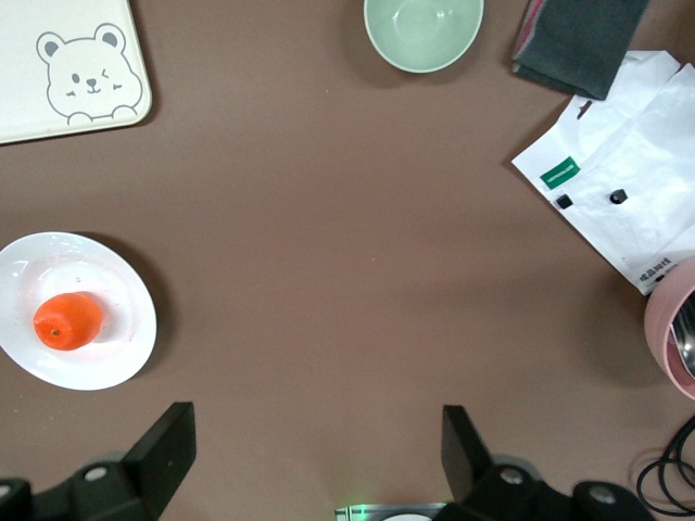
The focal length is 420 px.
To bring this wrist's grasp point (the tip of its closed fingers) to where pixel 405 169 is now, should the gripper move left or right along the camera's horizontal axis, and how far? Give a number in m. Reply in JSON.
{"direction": "right", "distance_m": 0.079}

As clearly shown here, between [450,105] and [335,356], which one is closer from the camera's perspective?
[450,105]

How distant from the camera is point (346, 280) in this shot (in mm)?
561

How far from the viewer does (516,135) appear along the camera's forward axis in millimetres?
506

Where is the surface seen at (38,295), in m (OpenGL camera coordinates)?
(-0.420, -0.045, -0.561)

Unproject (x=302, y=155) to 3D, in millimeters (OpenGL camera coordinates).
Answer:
(-59, 131, -516)

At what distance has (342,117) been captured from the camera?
0.503 m

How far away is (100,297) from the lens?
563mm

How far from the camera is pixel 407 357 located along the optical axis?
0.591 meters

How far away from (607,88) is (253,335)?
53.4cm

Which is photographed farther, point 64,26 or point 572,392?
point 572,392

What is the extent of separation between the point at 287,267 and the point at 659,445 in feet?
2.020

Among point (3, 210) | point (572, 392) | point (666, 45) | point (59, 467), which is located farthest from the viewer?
point (59, 467)

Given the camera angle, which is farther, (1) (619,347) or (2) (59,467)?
(2) (59,467)

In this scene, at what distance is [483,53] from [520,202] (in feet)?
0.599

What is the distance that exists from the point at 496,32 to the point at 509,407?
0.499m

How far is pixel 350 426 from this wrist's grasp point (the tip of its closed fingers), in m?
0.496

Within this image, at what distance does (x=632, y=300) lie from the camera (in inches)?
22.19

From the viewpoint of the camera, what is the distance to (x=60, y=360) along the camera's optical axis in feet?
1.894

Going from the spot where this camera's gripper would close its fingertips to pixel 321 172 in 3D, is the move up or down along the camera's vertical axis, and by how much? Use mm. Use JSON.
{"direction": "up", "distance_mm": 172}

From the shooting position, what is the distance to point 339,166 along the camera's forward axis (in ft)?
1.704

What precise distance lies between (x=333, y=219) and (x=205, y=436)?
1.273 ft

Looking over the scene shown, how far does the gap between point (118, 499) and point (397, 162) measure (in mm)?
471

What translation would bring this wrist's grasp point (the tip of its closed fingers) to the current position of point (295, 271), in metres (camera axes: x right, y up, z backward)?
(-0.061, 0.047, -0.394)

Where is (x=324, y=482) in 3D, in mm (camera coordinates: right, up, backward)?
(-41, -345, -654)

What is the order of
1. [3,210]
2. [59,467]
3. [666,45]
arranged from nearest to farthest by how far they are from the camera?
[666,45], [3,210], [59,467]

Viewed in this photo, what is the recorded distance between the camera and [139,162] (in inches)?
20.52
